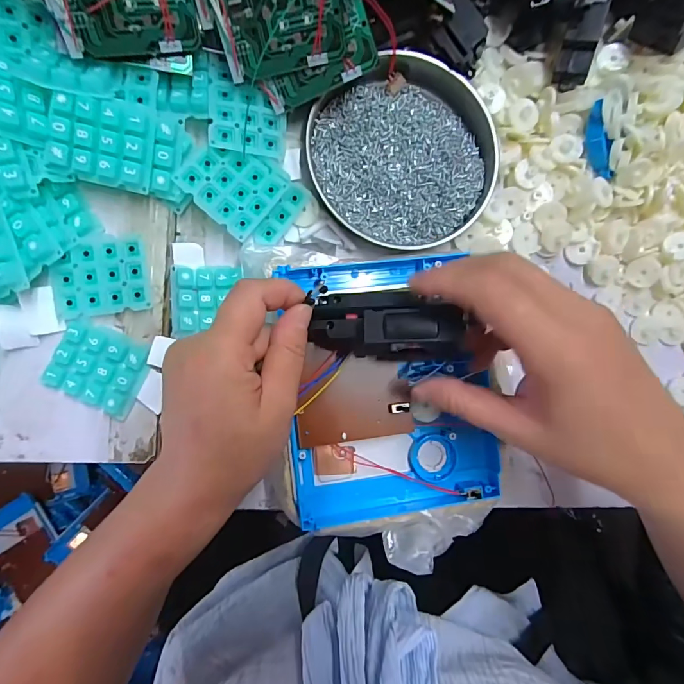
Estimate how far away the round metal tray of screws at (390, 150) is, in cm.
29.6
